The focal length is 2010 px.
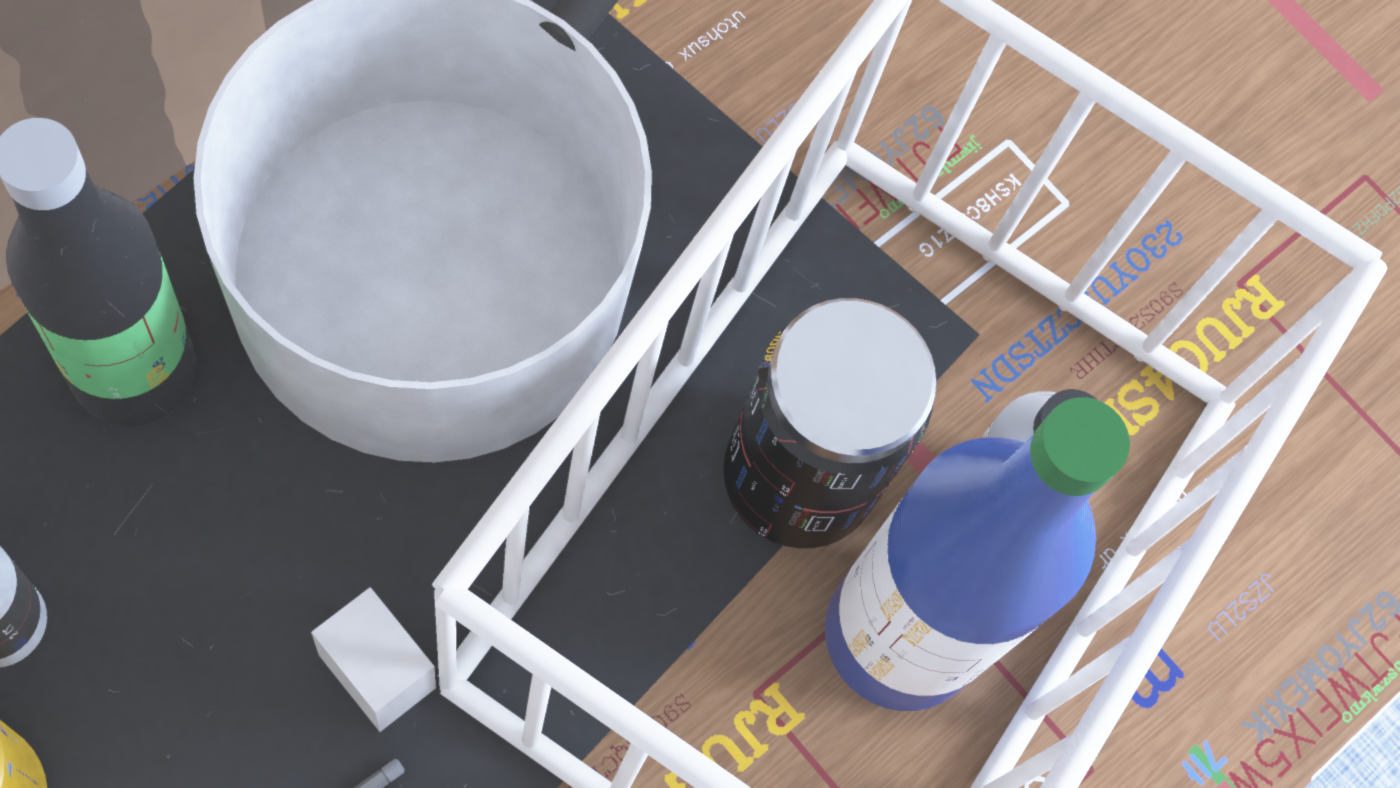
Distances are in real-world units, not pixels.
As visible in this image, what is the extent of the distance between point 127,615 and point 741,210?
34.7cm

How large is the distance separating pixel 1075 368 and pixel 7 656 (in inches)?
20.82

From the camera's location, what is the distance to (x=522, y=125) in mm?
1020

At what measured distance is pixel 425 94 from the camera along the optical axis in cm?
101.3

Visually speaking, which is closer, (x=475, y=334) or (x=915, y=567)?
(x=915, y=567)

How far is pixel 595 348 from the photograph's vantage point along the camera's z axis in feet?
3.026

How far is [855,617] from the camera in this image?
88.5 cm

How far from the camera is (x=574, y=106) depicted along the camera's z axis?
0.969m

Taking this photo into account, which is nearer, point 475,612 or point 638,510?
point 475,612

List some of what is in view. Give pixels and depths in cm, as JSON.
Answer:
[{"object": "pot", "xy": [425, 216], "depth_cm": 99.8}, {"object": "jar", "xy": [828, 422], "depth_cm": 83.2}]

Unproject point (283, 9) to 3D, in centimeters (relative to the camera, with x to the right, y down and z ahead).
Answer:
(-30.5, -28.1, 146.9)

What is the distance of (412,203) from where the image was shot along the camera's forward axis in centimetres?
99.9

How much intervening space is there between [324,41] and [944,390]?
0.345 m

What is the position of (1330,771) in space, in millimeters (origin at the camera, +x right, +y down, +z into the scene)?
(580, 347, 1846)

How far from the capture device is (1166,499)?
0.982m

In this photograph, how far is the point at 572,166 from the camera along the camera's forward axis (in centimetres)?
101.6

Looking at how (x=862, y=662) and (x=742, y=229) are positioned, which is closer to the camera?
(x=862, y=662)

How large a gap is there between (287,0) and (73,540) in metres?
0.640
